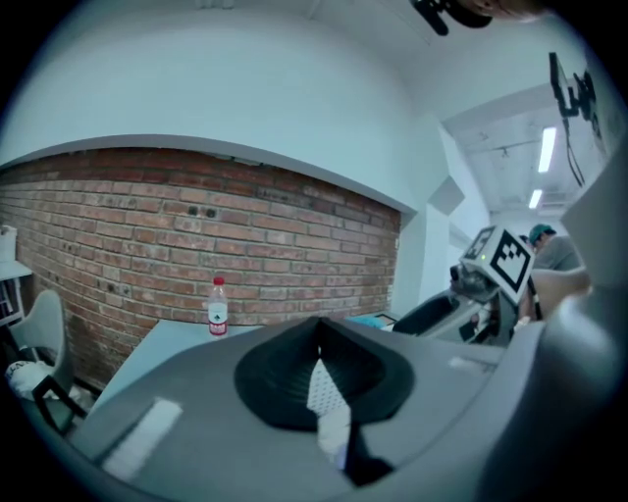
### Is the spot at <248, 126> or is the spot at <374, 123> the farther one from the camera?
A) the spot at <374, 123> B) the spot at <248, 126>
A

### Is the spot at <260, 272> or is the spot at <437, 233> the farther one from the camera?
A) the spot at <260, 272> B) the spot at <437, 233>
B

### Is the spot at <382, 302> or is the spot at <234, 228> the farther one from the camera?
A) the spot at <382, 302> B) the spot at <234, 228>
A

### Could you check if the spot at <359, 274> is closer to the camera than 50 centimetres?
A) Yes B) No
B

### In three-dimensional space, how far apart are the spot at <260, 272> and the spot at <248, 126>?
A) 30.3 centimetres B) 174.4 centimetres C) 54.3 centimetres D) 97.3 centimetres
C

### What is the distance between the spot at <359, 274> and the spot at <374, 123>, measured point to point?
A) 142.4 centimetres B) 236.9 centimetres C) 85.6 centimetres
C

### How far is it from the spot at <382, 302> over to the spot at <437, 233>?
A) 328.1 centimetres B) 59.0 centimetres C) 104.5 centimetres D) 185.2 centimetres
B

